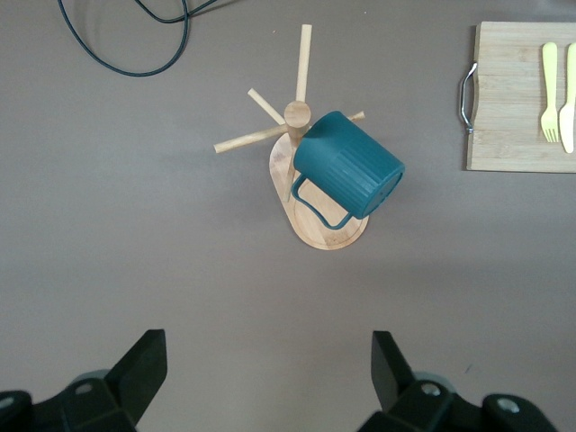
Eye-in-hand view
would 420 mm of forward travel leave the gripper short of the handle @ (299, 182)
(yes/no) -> No
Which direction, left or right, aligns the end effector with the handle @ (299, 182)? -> Hmm, right.
